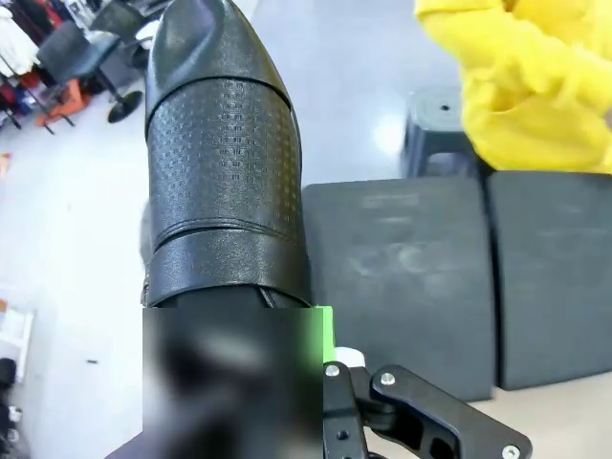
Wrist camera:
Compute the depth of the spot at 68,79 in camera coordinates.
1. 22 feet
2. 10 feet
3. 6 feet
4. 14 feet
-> 3
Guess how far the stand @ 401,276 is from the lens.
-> 1 foot
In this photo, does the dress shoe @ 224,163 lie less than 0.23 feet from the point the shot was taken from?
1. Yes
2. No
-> 2
